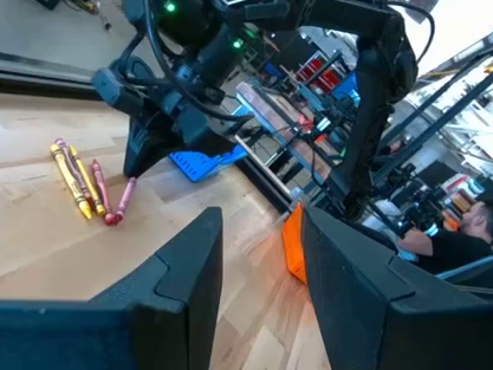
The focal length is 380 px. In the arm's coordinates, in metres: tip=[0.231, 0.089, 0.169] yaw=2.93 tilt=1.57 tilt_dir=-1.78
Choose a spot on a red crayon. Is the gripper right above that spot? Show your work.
Red crayon: pixel (109, 218)
Going straight down, the gripper lands: below the image
Gap right in the image ≈ -0.017 m
Gap up in the image ≈ 0.226 m
Image right, in the arm's axes = (cos(yaw), sin(yaw)) = (cos(2.93), sin(2.93)) = (-0.978, 0.210)
Image up, in the arm's axes = (-sin(yaw), cos(yaw)) = (-0.210, -0.978)
Move = gap right * image right + gap up * image up = -0.017 * (-0.978, 0.210) + 0.226 * (-0.210, -0.978) = (-0.031, -0.225) m
Target = tip + move = (0.231, 0.089) + (-0.031, -0.225) = (0.200, -0.136) m
Distance to move = sqrt((-0.031)^2 + (-0.225)^2) = 0.227 m
Lined up (within 0.02 m)? 0.227 >= 0.02, so no
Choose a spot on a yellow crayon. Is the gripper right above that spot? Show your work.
Yellow crayon: pixel (57, 151)
Going straight down, the gripper lands: below the image
Gap right in the image ≈ -0.096 m
Gap up in the image ≈ 0.261 m
Image right, in the arm's axes = (cos(yaw), sin(yaw)) = (cos(2.93), sin(2.93)) = (-0.978, 0.210)
Image up, in the arm's axes = (-sin(yaw), cos(yaw)) = (-0.210, -0.978)
Move = gap right * image right + gap up * image up = -0.096 * (-0.978, 0.210) + 0.261 * (-0.210, -0.978) = (0.039, -0.275) m
Target = tip + move = (0.231, 0.089) + (0.039, -0.275) = (0.270, -0.186) m
Distance to move = sqrt(0.039^2 + (-0.275)^2) = 0.278 m
Lined up (within 0.02 m)? 0.278 >= 0.02, so no
